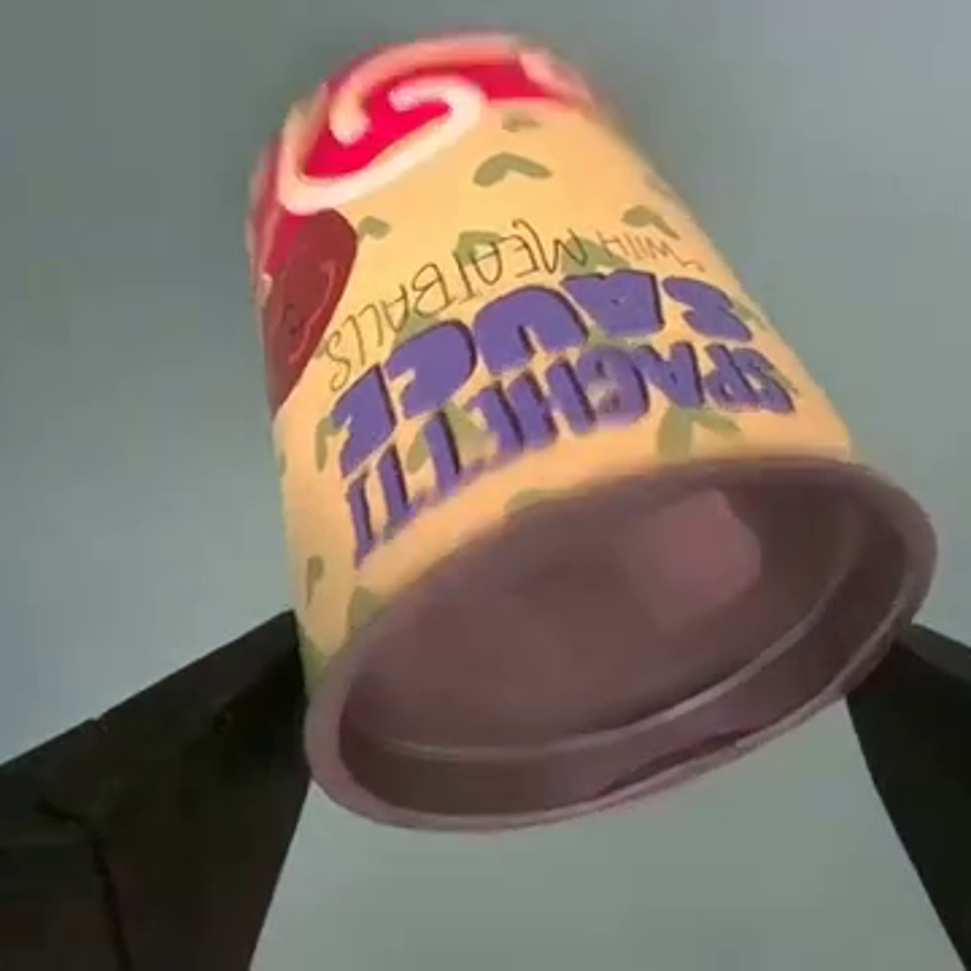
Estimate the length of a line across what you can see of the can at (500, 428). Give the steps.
Real size ≈ 5.3 cm
Edge pixels: (280, 454), (821, 391)
Size in the image = √((821 - 280)² + (454 - 391)²) = 545 px
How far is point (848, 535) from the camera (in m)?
0.091
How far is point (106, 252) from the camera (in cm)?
14.0
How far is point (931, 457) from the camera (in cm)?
19.8
